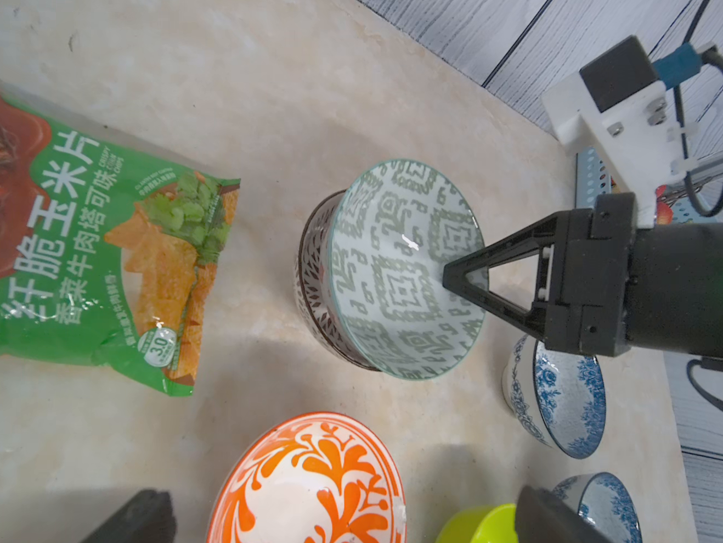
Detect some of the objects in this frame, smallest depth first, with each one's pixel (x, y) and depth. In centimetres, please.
- brown patterned bowl: [312, 298], 20.3 cm
- blue floral bowl: [559, 398], 37.2 cm

